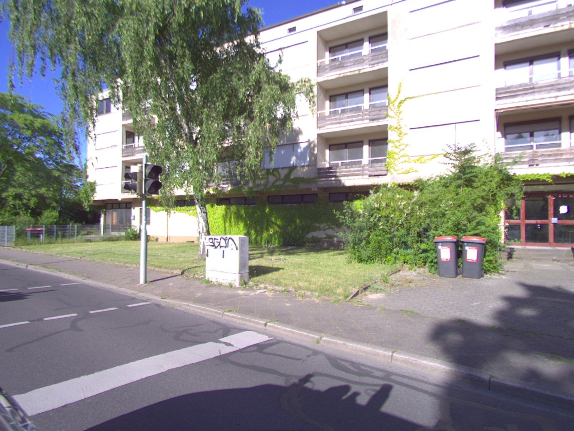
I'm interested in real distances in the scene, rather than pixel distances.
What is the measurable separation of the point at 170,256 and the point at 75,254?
17.5ft

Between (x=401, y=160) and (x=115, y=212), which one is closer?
(x=401, y=160)

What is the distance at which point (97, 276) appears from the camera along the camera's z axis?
416 inches

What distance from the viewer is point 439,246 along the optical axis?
962cm

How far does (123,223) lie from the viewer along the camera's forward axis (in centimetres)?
3212

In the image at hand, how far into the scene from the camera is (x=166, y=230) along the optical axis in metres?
26.9

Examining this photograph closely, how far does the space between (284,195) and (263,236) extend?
284 centimetres

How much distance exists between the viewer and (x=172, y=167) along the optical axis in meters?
12.8

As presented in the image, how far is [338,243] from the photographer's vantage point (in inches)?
795

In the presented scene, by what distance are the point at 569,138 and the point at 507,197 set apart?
6.45 meters

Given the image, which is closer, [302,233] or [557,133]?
[557,133]

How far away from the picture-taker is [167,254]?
51.8 ft

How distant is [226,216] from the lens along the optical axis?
24.0 m

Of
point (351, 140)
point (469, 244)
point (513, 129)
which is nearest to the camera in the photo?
point (469, 244)

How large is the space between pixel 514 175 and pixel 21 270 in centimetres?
1696

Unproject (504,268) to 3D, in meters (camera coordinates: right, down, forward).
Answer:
(5.95, 1.40, 9.95)

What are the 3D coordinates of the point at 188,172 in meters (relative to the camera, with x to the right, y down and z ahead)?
(-3.09, -1.31, 11.19)

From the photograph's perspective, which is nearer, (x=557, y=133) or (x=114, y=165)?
(x=557, y=133)

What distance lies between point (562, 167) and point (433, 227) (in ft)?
25.0

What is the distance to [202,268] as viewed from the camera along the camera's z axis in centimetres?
1090

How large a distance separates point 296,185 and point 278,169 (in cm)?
155

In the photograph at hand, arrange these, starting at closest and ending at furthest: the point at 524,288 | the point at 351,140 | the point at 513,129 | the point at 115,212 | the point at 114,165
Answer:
the point at 524,288 → the point at 513,129 → the point at 351,140 → the point at 114,165 → the point at 115,212

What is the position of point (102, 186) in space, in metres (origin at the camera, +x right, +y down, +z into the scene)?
(-15.01, -2.27, 28.88)
